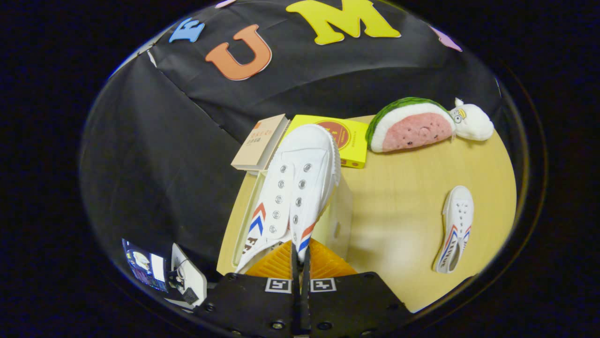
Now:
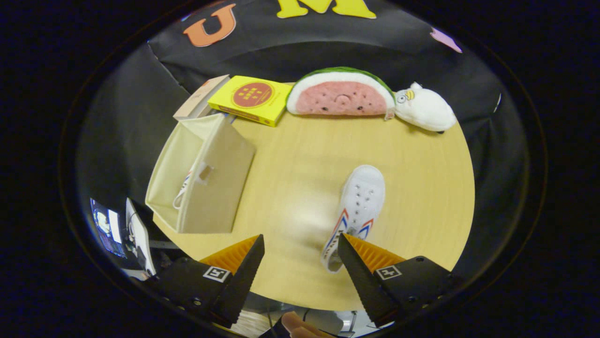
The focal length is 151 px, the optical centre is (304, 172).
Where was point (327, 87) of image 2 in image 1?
[410, 121]
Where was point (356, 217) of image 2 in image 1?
[461, 228]
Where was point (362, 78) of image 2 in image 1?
[432, 108]
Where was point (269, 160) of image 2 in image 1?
[375, 201]
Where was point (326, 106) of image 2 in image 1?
[411, 140]
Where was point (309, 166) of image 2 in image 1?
[413, 199]
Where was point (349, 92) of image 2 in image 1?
[427, 123]
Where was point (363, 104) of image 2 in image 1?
[438, 133]
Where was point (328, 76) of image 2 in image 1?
[407, 110]
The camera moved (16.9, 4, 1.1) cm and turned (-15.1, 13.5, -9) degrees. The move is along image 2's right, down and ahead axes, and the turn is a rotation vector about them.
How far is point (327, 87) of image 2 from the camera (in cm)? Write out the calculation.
Match in image 1: (410, 121)
Lens distortion: too large to triangulate
Depth by eye ≈ 29.7 cm
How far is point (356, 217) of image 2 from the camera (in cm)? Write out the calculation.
Match in image 1: (461, 228)
Lens distortion: too large to triangulate
Depth by eye ≈ 24.1 cm
